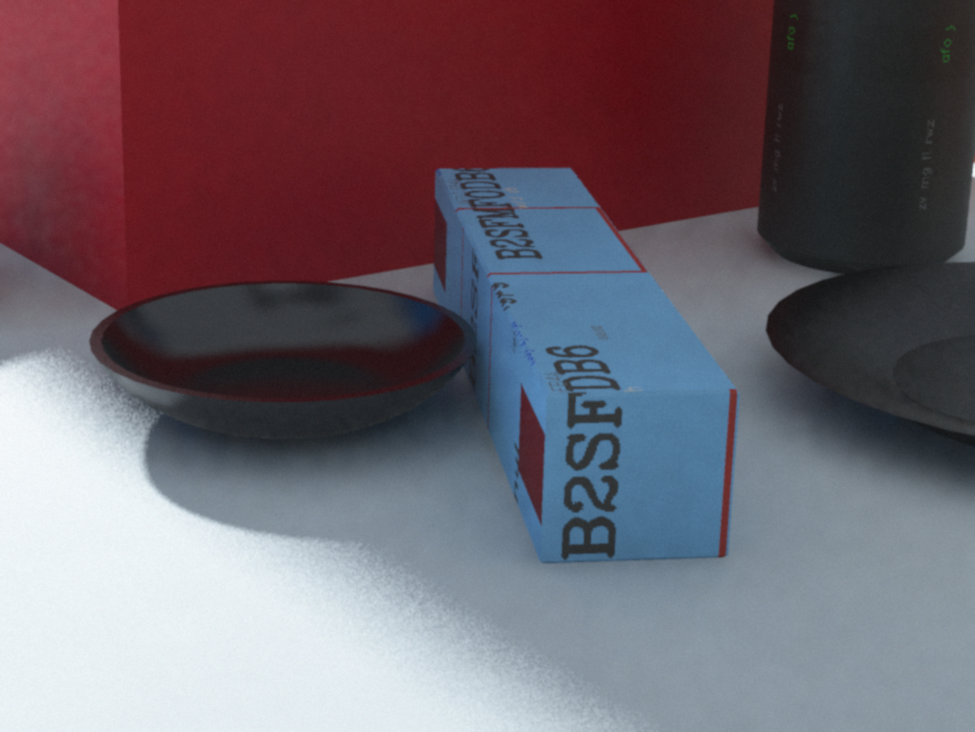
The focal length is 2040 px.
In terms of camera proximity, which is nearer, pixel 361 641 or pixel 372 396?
pixel 361 641

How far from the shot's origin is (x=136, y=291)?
1.945ft

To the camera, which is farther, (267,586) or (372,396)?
(372,396)

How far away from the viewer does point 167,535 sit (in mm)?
448

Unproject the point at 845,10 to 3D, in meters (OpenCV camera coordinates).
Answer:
(0.110, -0.108, 0.624)

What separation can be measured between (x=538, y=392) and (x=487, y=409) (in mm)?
78

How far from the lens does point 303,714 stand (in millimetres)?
374

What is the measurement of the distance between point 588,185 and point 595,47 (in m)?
0.046

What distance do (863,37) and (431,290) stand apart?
0.153m

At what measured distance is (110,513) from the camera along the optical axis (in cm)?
45.9

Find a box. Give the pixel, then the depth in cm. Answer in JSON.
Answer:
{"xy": [584, 372], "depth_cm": 44.0}

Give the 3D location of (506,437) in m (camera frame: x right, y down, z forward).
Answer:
(0.004, 0.017, 0.483)

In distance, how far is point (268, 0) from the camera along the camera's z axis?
0.592 metres

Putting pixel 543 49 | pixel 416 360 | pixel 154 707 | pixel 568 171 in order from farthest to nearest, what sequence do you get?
pixel 543 49
pixel 568 171
pixel 416 360
pixel 154 707

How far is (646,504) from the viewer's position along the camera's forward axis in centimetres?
43.7

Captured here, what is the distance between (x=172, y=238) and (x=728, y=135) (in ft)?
0.714

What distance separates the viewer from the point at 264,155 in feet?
1.986

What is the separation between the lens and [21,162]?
0.637 metres
